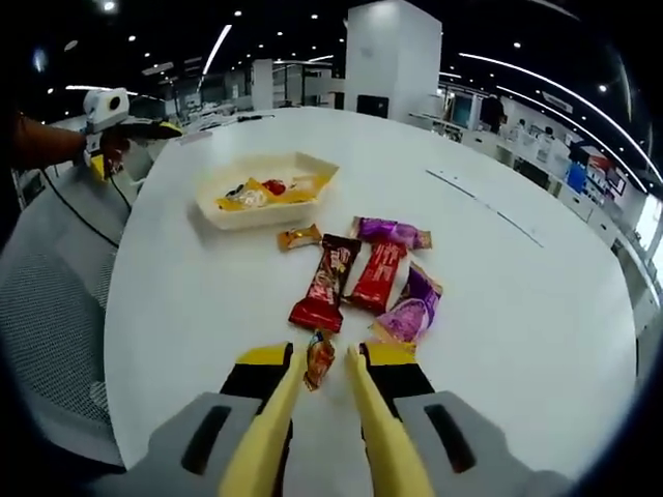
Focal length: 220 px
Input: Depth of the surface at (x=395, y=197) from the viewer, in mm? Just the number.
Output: 310
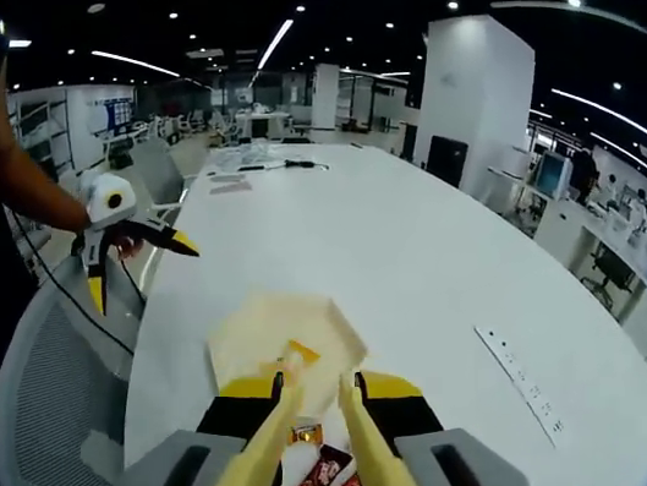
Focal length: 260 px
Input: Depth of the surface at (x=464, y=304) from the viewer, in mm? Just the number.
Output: 454
